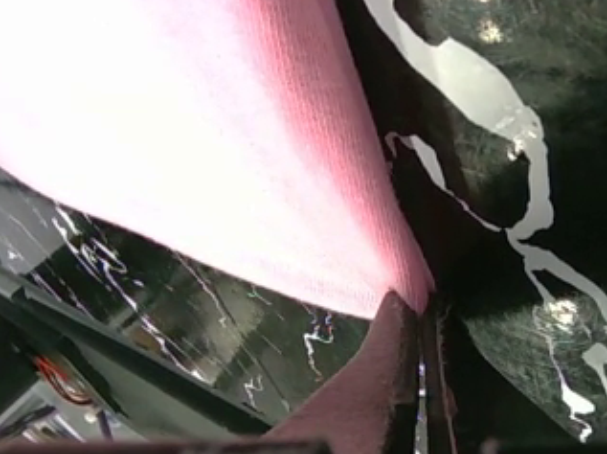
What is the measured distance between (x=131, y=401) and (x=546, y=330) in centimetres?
38.9

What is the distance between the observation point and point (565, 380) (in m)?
0.14

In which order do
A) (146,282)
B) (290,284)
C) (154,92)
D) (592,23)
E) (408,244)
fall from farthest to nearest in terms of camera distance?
1. (146,282)
2. (290,284)
3. (154,92)
4. (408,244)
5. (592,23)

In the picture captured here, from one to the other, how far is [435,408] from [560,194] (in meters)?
0.04

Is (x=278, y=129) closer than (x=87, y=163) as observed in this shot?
Yes

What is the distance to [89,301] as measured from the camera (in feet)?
1.23

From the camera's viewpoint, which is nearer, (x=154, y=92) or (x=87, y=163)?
(x=154, y=92)

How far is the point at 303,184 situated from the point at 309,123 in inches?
0.76

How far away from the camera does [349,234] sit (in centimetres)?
13.5

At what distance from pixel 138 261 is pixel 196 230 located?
0.265 feet

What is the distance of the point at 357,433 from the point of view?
0.08 m

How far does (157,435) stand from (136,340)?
6.08 inches

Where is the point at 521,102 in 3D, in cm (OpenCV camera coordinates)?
(2.9, -1.7, 9.7)

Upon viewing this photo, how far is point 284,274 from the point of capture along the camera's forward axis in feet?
0.58

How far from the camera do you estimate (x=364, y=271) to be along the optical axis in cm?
14.3

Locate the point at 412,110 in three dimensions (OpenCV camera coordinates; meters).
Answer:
(0.017, -0.018, 0.114)

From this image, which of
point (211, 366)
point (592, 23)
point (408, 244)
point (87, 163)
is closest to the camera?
point (592, 23)

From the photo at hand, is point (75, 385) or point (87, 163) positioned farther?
point (75, 385)

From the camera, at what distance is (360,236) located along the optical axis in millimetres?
131

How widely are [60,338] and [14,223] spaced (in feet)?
0.46

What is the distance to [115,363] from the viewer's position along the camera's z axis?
0.44 meters

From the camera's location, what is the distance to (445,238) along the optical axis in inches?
5.17

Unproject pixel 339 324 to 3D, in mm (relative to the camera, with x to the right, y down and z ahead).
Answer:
(10, 24, 190)
